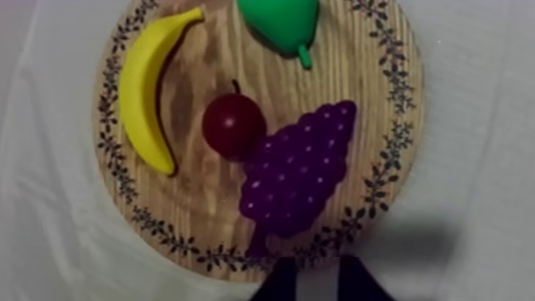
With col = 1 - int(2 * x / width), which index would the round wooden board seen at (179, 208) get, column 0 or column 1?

column 1

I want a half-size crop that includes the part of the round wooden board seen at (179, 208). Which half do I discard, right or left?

right

